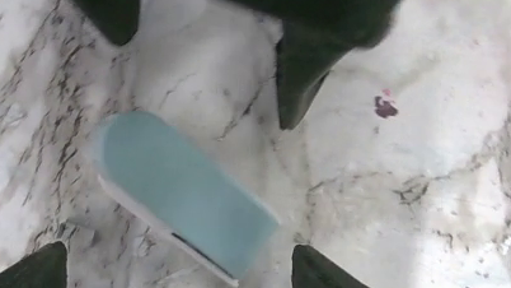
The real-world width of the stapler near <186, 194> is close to 2.7 centimetres.
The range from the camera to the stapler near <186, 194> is 14.3 centimetres.
